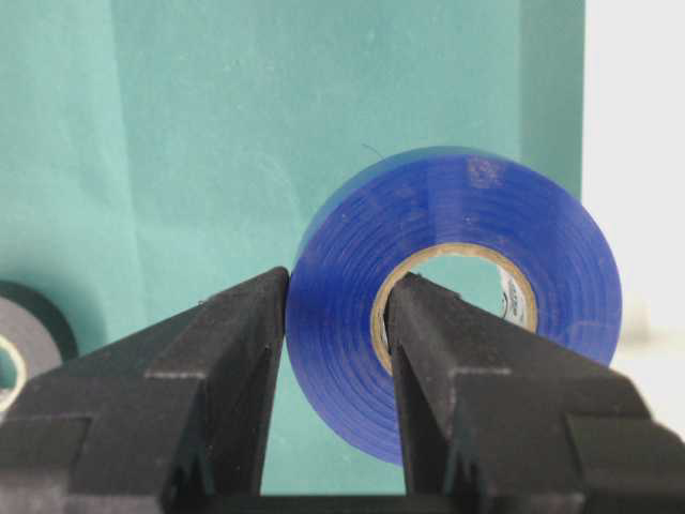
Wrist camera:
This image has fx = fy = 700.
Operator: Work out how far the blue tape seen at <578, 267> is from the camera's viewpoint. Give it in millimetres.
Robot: 145mm
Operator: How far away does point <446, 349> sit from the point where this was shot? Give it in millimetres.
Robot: 98mm
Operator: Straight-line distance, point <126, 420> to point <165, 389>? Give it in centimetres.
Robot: 0.7cm
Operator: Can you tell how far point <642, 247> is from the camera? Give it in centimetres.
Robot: 28.3cm
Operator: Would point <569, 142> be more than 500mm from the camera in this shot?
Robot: no
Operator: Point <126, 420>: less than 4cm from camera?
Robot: no
